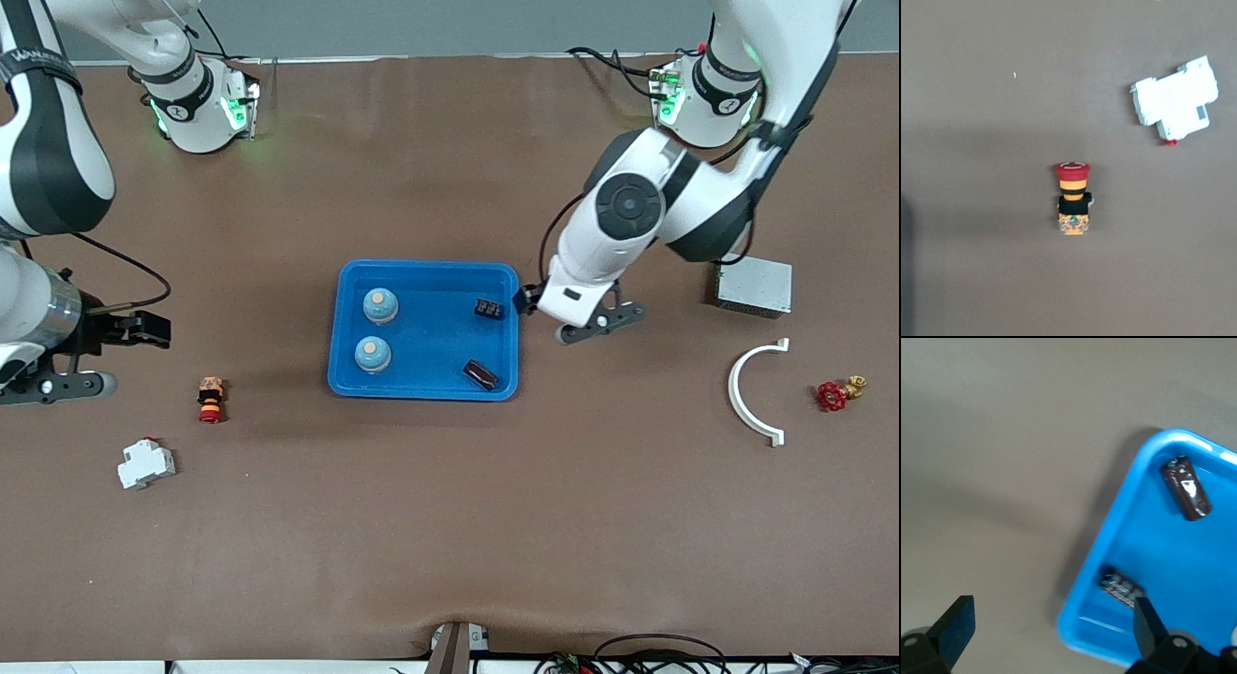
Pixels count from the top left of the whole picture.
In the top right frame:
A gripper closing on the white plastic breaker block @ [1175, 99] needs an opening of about 0.08 m.
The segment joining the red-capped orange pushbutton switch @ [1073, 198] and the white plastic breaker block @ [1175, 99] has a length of 0.14 m.
